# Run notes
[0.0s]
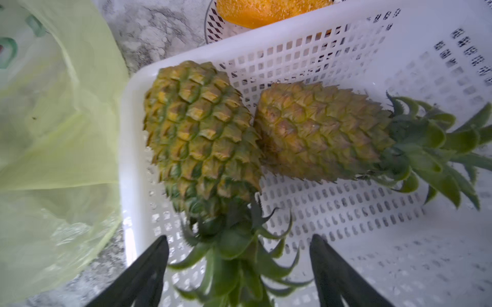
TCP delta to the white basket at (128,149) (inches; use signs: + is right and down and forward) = -4.0, -0.7, 3.0
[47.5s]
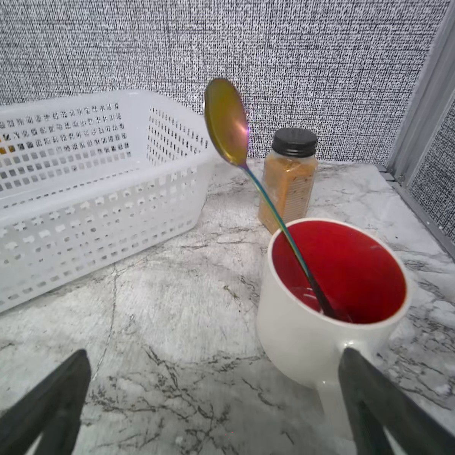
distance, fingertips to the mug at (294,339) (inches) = 3.0
